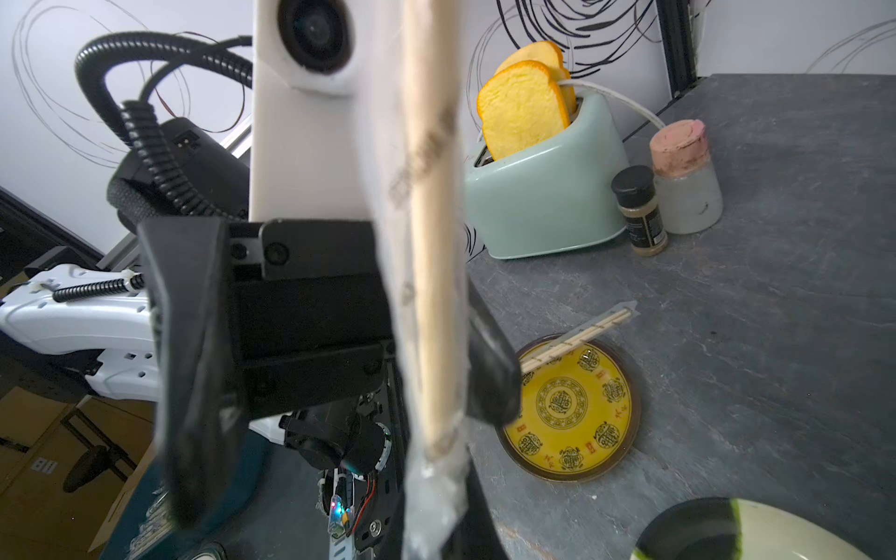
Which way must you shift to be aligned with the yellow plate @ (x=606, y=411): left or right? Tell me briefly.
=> Easy: right.
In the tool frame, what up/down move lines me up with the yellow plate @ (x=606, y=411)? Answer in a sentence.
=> Shift 161mm down.
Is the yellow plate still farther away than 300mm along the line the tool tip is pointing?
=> no
